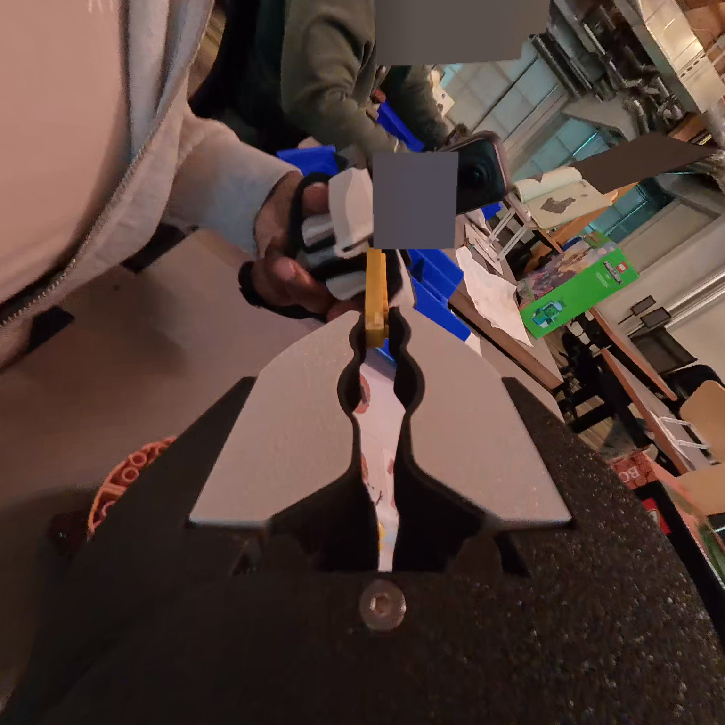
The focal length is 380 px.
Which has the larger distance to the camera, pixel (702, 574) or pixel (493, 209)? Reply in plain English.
Pixel (493, 209).

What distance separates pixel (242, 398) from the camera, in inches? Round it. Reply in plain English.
Estimated at 4 inches.

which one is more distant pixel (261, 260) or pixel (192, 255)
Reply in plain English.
Pixel (192, 255) sits farther back.

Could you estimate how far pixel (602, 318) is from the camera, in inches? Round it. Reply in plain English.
Roughly 91 inches from the viewpoint.

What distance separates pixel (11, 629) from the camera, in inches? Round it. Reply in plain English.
It's about 7 inches away.

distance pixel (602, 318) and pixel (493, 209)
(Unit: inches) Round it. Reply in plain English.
roughly 50 inches

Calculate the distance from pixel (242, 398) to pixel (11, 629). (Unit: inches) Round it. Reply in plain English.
I'd say 7 inches.

